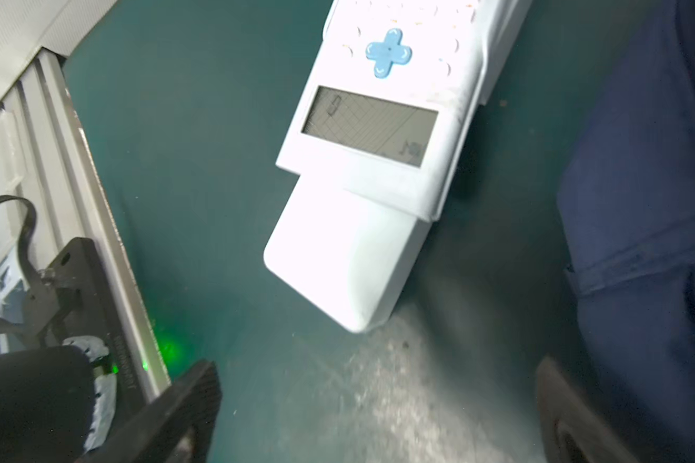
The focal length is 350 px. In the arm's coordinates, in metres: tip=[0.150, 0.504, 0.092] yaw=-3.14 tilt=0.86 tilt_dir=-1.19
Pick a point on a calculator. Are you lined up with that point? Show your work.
Calculator: pixel (417, 16)
Going straight down, the gripper lands at: (428, 350)
Error right in the image ~ 0.014 m (measured in the arm's xy plane; from this camera angle, the point appears left of the landing spot)
Error up in the image ~ 0.126 m
Image right, in the arm's axes = (cos(yaw), sin(yaw)) = (cos(-3.14), sin(-3.14)) = (-1.000, -0.002)
Image up, in the arm's axes = (-sin(yaw), cos(yaw)) = (0.002, -1.000)
Move = error right * image right + error up * image up = 0.014 * (-1.000, -0.002) + 0.126 * (0.002, -1.000) = (-0.014, -0.126) m
Target = tip + move = (0.150, 0.504) + (-0.014, -0.126) = (0.136, 0.378) m
Distance to move = sqrt((-0.014)**2 + (-0.126)**2) = 0.127 m
Lined up (within 0.02 m)? 0.127 >= 0.02, so no
